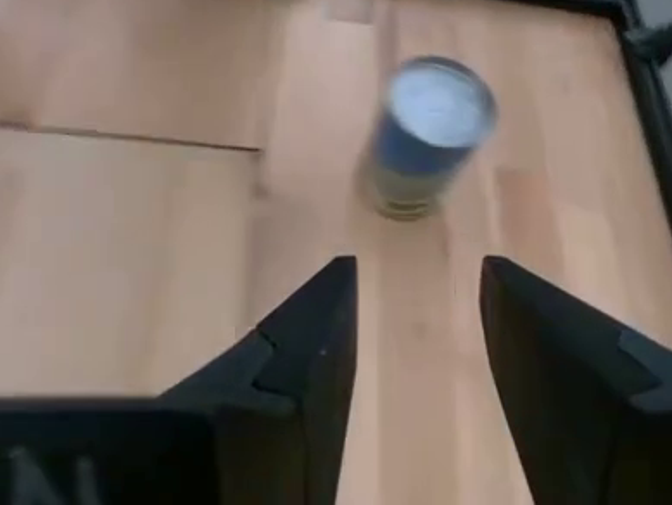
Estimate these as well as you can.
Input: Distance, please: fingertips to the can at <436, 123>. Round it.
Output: 23 centimetres.
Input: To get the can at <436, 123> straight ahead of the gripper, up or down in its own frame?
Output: Down.
